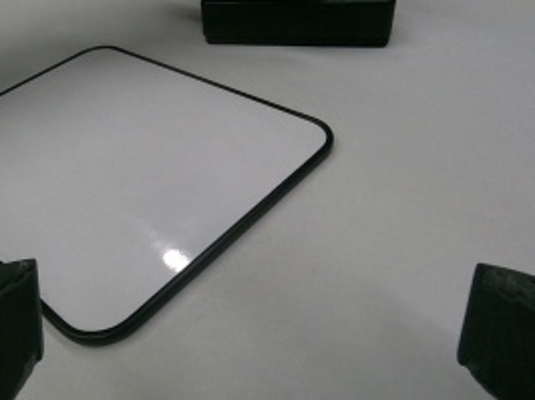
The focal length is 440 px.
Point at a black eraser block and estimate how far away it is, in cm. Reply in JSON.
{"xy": [266, 23], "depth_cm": 29.2}
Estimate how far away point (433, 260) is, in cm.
16.9
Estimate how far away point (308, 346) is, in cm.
15.1
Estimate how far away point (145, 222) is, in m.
0.20
